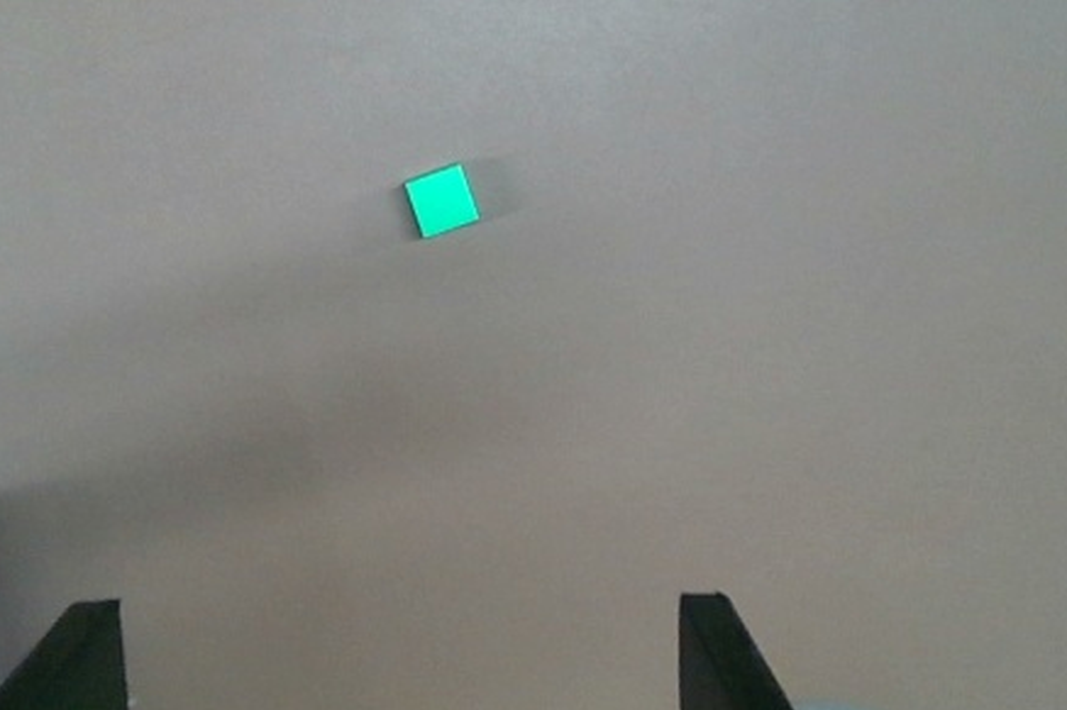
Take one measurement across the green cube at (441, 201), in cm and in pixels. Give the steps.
True size: about 3.7 cm
Opposite edges: (432, 172), (451, 230)
Size in pixels = sqrt((451 - 432)^2 + (230 - 172)^2) = 61 px
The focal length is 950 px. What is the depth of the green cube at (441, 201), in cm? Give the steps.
Depth = focal length * true size / size in pixels = 950 * 3.7 / 61 = 57.6 cm
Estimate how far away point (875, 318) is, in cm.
61.4
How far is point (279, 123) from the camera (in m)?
0.584
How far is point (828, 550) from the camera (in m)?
0.640
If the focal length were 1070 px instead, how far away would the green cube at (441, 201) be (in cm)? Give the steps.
Depth = focal length * true size / size in pixels = 1070 * 3.7 / 61 = 64.9 cm
